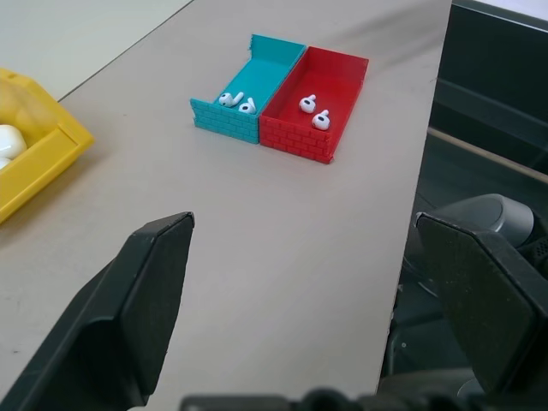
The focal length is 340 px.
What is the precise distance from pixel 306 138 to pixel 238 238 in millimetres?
110

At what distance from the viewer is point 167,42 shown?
17.29 inches

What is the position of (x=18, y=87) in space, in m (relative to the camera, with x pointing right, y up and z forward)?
(-0.207, 0.098, 0.265)

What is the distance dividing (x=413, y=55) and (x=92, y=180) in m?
0.414

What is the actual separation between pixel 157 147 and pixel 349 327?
0.777ft

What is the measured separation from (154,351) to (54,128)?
28.4 cm

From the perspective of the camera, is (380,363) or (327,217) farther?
(327,217)

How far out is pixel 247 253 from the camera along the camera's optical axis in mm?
257

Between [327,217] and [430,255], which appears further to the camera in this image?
[327,217]

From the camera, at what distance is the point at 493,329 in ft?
0.229

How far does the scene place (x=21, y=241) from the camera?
0.851ft

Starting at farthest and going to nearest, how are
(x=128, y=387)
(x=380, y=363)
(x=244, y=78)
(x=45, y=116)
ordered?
(x=244, y=78), (x=45, y=116), (x=380, y=363), (x=128, y=387)

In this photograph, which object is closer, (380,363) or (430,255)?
(430,255)

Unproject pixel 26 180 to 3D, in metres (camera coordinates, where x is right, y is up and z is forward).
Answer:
(-0.192, 0.022, 0.255)

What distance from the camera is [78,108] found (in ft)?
1.164

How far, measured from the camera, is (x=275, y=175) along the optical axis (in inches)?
11.95

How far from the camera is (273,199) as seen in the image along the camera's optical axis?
28.9cm

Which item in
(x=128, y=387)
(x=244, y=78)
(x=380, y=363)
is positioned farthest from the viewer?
(x=244, y=78)

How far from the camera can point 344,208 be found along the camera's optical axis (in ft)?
0.933

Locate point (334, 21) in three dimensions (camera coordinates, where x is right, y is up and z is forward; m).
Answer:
(0.088, 0.275, 0.485)

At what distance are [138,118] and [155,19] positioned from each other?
227 millimetres

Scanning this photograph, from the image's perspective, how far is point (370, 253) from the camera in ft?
0.854
